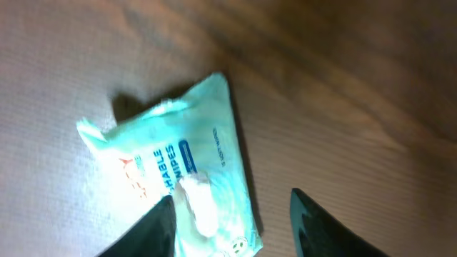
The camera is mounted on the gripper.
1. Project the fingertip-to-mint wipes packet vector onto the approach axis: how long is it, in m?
0.026 meters.
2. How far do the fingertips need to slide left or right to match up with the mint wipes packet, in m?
Approximately 0.025 meters left.
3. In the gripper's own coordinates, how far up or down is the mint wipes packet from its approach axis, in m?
0.015 meters up in the tool frame.
